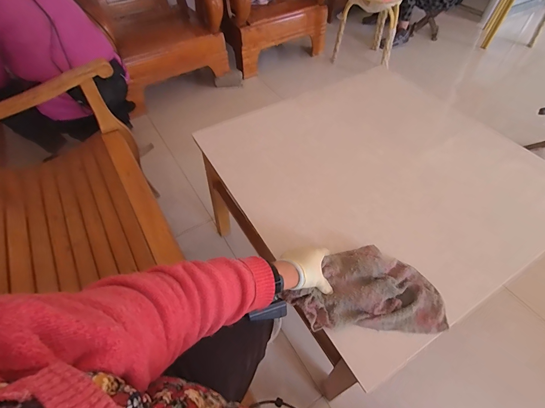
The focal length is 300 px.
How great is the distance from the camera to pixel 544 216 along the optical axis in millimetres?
780

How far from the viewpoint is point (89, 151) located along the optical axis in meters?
1.079

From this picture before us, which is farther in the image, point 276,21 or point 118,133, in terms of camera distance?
point 276,21

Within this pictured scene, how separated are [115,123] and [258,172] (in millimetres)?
680

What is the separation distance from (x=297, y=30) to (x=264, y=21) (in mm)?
301

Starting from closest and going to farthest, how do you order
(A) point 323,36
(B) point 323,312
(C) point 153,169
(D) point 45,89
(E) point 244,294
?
(E) point 244,294 < (B) point 323,312 < (D) point 45,89 < (C) point 153,169 < (A) point 323,36

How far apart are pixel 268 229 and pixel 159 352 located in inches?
18.01

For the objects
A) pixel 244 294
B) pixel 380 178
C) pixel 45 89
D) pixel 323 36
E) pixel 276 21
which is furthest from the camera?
pixel 323 36

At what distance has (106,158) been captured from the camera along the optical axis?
42.00 inches

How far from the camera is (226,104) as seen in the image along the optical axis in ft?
6.557

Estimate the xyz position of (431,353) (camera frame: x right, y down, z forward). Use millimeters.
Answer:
(744, 700, 1393)

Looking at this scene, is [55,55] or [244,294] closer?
[244,294]

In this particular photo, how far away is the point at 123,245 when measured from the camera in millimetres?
939

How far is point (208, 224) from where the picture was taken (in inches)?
52.26

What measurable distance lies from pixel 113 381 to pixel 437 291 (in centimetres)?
62.2

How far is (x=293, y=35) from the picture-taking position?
2300mm

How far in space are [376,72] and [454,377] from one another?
134.5 centimetres

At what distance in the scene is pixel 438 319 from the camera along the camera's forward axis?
0.578 metres

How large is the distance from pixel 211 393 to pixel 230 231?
104.4cm

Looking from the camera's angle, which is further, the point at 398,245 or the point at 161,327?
the point at 398,245

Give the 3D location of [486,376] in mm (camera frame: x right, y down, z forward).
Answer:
(873, 704, 1220)

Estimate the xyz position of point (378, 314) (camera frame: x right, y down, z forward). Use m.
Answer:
(0.203, 0.213, 0.573)

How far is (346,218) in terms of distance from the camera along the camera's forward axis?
73.4cm
